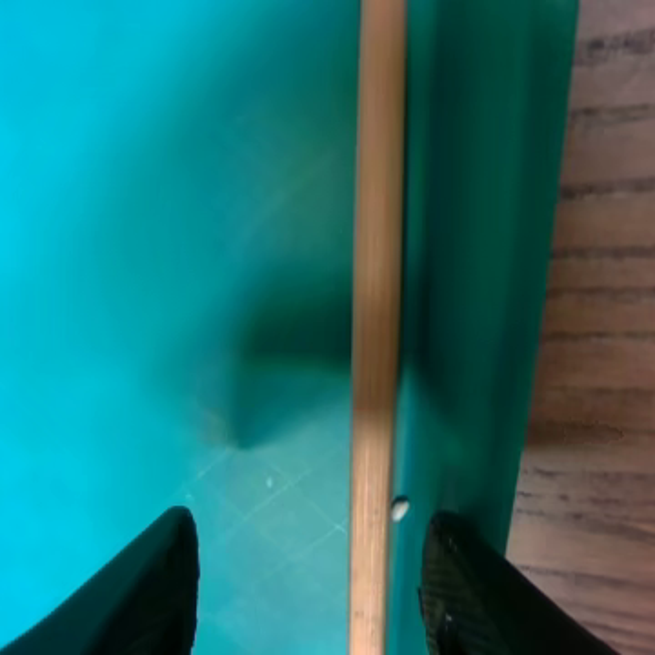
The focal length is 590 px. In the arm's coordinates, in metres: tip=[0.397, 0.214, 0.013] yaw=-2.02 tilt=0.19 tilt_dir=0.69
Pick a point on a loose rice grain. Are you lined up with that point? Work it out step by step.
Loose rice grain: pixel (403, 510)
Spot straight below the gripper: (320, 490)
Error right in the picture ≈ 0.016 m
Error up in the picture ≈ -0.002 m
Picture right, in the arm's axes = (cos(yaw), sin(yaw)) = (cos(-2.02), sin(-2.02)) = (-0.434, -0.901)
Picture up, in the arm's axes = (-sin(yaw), cos(yaw)) = (0.901, -0.434)
Move = error right × picture right + error up × picture up = 0.016 × (-0.434, -0.901) + (-0.002) × (0.901, -0.434) = (-0.009, -0.014) m
Goal = tip + move = (0.397, 0.214) + (-0.009, -0.014) = (0.388, 0.200) m
Distance to move = √((-0.009)² + (-0.014)²) = 0.017 m
Lined up (within 0.02 m)? 0.017 < 0.02, so yes
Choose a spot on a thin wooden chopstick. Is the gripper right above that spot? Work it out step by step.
Thin wooden chopstick: pixel (377, 310)
Spot straight below the gripper: (320, 490)
Error right in the picture ≈ 0.009 m
Error up in the picture ≈ 0.037 m
Picture right, in the arm's axes = (cos(yaw), sin(yaw)) = (cos(-2.02), sin(-2.02)) = (-0.434, -0.901)
Picture up, in the arm's axes = (-sin(yaw), cos(yaw)) = (0.901, -0.434)
Move = error right × picture right + error up × picture up = 0.009 × (-0.434, -0.901) + 0.037 × (0.901, -0.434) = (0.029, -0.024) m
Goal = tip + move = (0.397, 0.214) + (0.029, -0.024) = (0.426, 0.190) m
Distance to move = √(0.029² + (-0.024)²) = 0.038 m
Lined up (within 0.02 m)? 0.038 ≥ 0.02, so no
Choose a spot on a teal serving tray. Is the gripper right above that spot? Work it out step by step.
Teal serving tray: pixel (6, 273)
Spot straight below the gripper: (320, 490)
Error right in the picture ≈ -0.057 m
Error up in the picture ≈ 0.038 m
Picture right, in the arm's axes = (cos(yaw), sin(yaw)) = (cos(-2.02), sin(-2.02)) = (-0.434, -0.901)
Picture up, in the arm's axes = (-sin(yaw), cos(yaw)) = (0.901, -0.434)
Move = error right × picture right + error up × picture up = -0.057 × (-0.434, -0.901) + 0.038 × (0.901, -0.434) = (0.059, 0.035) m
Goal = tip + move = (0.397, 0.214) + (0.059, 0.035) = (0.456, 0.249) m
Distance to move = √(0.059² + 0.035²) = 0.069 m
Lined up (within 0.02 m)? 0.069 ≥ 0.02, so no
